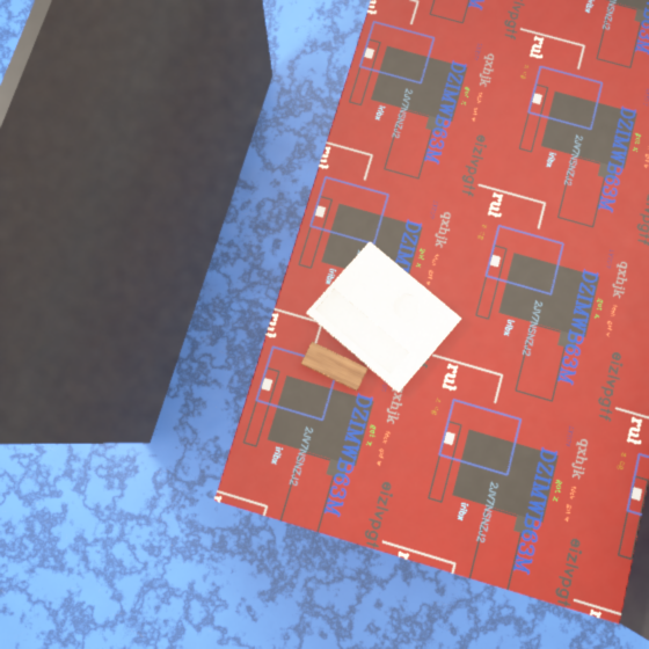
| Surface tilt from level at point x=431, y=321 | 0 degrees |
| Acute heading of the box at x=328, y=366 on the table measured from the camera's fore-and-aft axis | 65 degrees |
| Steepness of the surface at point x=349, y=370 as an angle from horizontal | 0 degrees |
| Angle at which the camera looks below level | 80 degrees |
